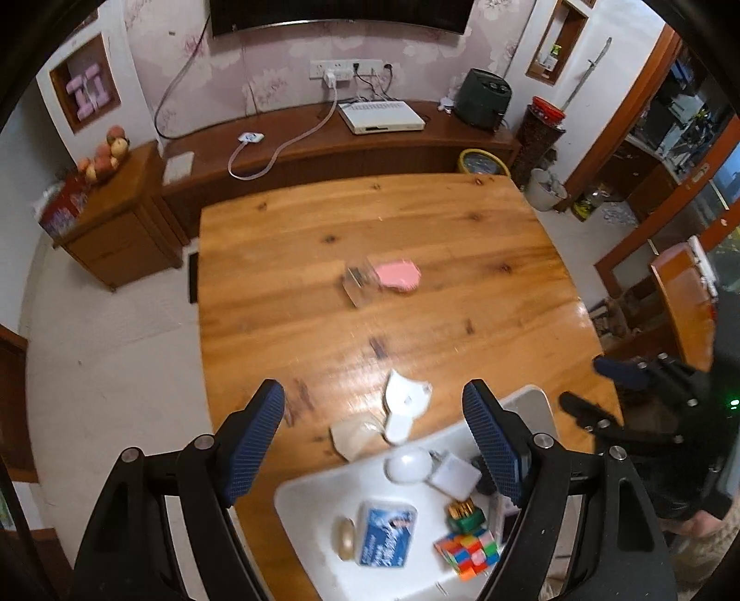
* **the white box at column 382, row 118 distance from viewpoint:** 99cm.
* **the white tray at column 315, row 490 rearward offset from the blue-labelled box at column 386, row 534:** 4cm.
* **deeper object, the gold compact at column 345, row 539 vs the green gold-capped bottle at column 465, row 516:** The green gold-capped bottle.
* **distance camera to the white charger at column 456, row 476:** 28cm.
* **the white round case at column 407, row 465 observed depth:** 28cm.
